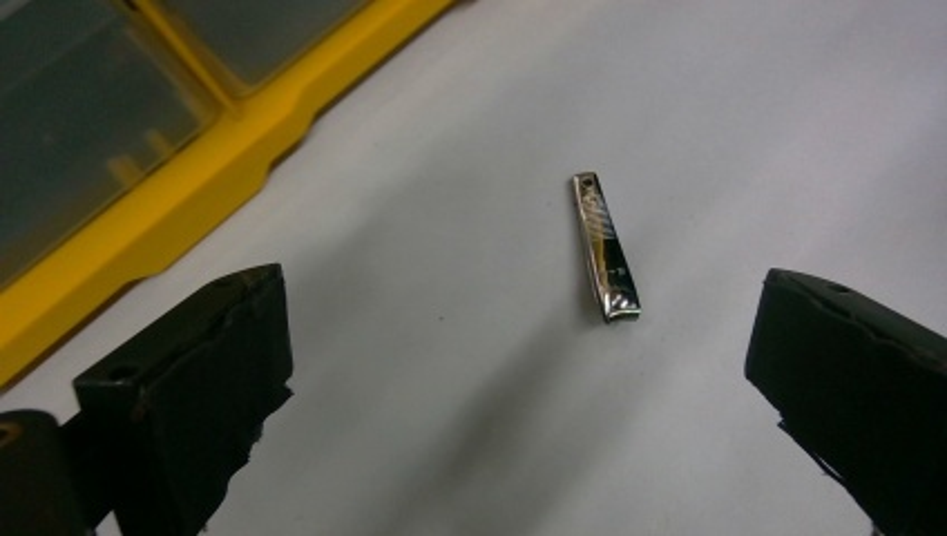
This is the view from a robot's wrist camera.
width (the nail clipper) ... 1.2 centimetres.
